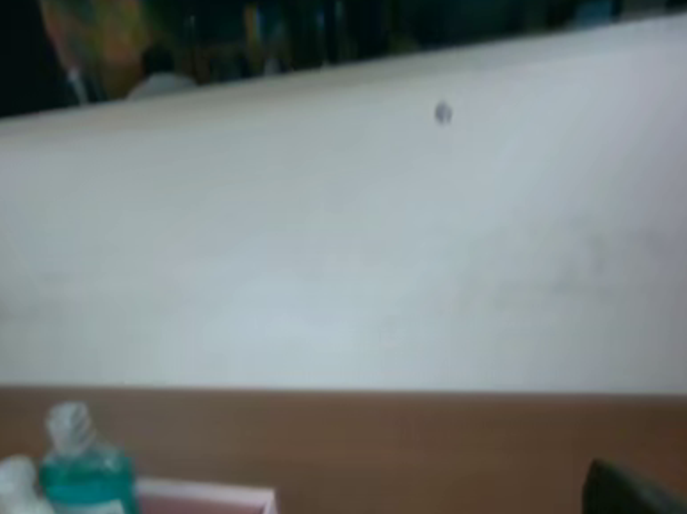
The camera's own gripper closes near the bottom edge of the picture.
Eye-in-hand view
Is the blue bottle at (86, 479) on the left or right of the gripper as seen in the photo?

left

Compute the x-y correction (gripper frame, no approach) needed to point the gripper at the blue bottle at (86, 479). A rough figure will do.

5 inches to the left, then 10 inches down

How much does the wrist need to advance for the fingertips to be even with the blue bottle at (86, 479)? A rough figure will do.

11 inches

